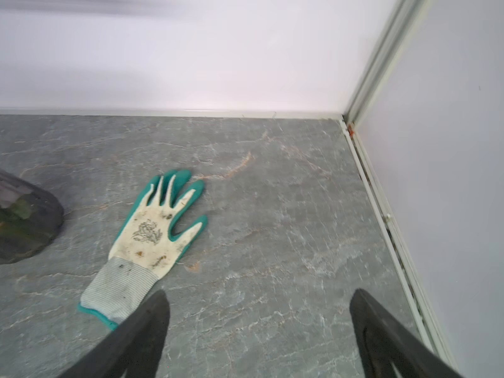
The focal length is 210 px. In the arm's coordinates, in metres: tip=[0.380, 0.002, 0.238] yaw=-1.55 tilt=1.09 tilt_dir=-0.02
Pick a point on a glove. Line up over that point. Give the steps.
Glove: pixel (146, 249)
Going straight down, the gripper lands at: (247, 332)
Gap right in the image: about -0.147 m
Gap up in the image: about 0.089 m
Image right, in the arm's axes = (cos(yaw), sin(yaw)) = (cos(-1.55), sin(-1.55)) = (0.021, -1.000)
Image up, in the arm's axes = (-sin(yaw), cos(yaw)) = (1.000, 0.021)
Move = gap right * image right + gap up * image up = -0.147 * (0.021, -1.000) + 0.089 * (1.000, 0.021) = (0.086, 0.149) m
New position = tip + move = (0.380, 0.002) + (0.086, 0.149) = (0.466, 0.151) m
Distance to move = sqrt(0.086^2 + 0.149^2) = 0.172 m
Lined up before the move (within 0.02 m)? 0.172 >= 0.02, so no
